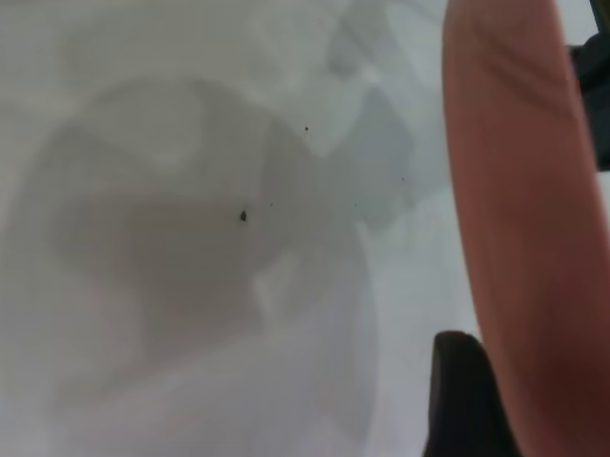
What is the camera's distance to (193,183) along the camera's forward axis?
0.300 m

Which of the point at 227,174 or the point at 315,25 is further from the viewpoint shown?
the point at 315,25

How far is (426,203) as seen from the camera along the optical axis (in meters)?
0.415

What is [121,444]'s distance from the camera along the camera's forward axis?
10.16 inches

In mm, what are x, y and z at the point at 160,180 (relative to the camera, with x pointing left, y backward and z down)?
(58, -290, -19)

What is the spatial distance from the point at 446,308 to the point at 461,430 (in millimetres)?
321

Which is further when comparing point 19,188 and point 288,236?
point 288,236

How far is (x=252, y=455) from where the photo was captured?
0.296 meters

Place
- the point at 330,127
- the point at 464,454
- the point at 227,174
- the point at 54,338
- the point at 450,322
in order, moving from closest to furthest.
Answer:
the point at 464,454 → the point at 54,338 → the point at 227,174 → the point at 330,127 → the point at 450,322

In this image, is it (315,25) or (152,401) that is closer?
(152,401)

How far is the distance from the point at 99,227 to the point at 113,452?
0.080 m

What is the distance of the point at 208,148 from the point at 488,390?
0.224 m

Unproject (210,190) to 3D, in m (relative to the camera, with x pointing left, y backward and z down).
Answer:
(0.040, -0.306, -0.016)

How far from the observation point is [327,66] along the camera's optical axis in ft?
1.231

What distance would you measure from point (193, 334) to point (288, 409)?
0.058 meters

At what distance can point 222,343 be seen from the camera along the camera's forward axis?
29.6 cm

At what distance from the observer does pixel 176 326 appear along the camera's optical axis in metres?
0.282

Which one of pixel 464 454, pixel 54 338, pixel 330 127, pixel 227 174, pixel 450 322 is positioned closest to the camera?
pixel 464 454

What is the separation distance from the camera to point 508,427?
0.093m

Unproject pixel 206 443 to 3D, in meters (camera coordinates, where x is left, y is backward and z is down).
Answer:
(0.038, -0.282, 0.083)

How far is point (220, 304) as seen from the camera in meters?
0.299

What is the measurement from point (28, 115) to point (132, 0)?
0.235ft

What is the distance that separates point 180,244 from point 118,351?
50 millimetres
